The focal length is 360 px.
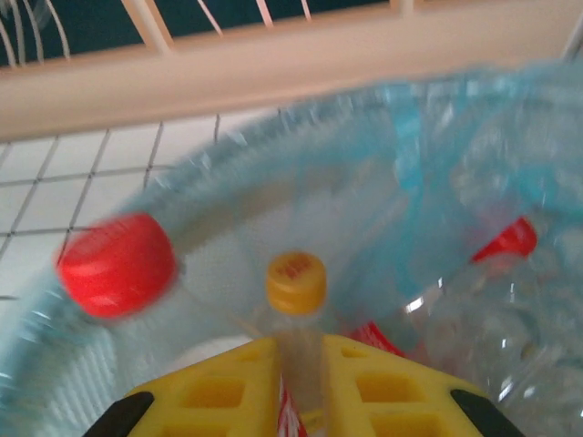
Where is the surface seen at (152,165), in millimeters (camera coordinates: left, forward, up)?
(213, 551, 88)

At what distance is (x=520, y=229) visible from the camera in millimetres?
151

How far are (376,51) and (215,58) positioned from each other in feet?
0.79

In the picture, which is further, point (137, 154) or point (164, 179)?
point (137, 154)

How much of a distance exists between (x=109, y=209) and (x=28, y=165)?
218mm

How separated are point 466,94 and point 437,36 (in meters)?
0.45

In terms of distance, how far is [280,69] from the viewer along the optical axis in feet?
1.82

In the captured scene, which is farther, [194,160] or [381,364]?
[194,160]

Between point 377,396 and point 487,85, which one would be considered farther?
point 487,85

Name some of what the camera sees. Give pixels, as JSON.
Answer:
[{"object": "yellow cap", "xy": [297, 281]}, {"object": "light-blue liner", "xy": [438, 182]}]

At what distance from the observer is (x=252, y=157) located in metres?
0.15

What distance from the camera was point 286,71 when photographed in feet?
1.83

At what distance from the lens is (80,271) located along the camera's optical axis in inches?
3.56

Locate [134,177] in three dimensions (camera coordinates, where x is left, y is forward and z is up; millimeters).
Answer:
(238, 543, 67)

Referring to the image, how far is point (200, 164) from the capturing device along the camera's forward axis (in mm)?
140

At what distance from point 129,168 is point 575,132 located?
0.56 metres

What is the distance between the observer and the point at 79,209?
528 millimetres

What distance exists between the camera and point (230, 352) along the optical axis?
7.9 cm
